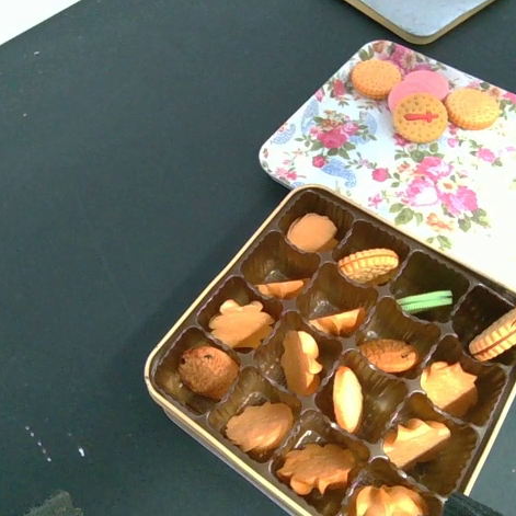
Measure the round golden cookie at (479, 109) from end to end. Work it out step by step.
True size: about 5.0 cm
Edge pixels: (446, 109), (500, 109)
Apparent size = 500 - 446 = 54 px
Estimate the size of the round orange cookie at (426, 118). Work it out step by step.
True size: about 4.8 cm
Edge pixels: (393, 118), (447, 118)
Apparent size = 447 - 393 = 54 px
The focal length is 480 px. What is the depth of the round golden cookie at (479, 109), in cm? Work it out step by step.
Distance = focal length * true size / apparent size = 480 * 5.0 / 54 = 44.4 cm
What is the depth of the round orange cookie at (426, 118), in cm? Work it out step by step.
Distance = focal length * true size / apparent size = 480 * 4.8 / 54 = 42.7 cm
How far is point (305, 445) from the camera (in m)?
0.275
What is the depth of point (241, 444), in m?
0.269
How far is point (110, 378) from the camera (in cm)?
32.5
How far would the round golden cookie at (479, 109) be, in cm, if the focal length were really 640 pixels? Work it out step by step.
Distance = focal length * true size / apparent size = 640 * 5.0 / 54 = 59.3 cm
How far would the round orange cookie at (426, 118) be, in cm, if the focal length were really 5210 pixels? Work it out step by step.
Distance = focal length * true size / apparent size = 5210 * 4.8 / 54 = 463.1 cm
